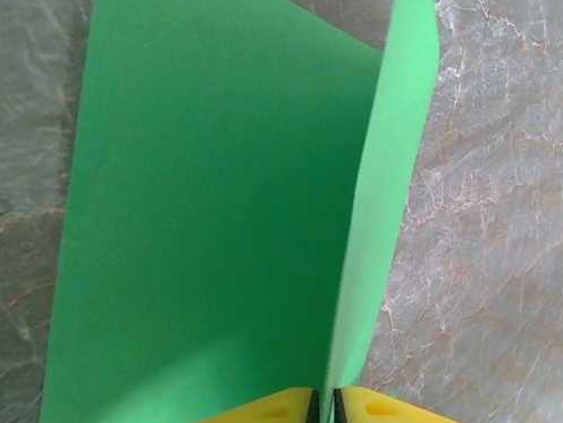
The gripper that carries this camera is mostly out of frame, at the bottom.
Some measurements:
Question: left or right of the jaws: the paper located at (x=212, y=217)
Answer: left

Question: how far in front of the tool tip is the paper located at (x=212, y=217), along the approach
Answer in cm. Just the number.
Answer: 2.0

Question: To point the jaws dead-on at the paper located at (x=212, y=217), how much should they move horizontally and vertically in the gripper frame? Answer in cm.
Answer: 2.5 to the left; 3.4 up

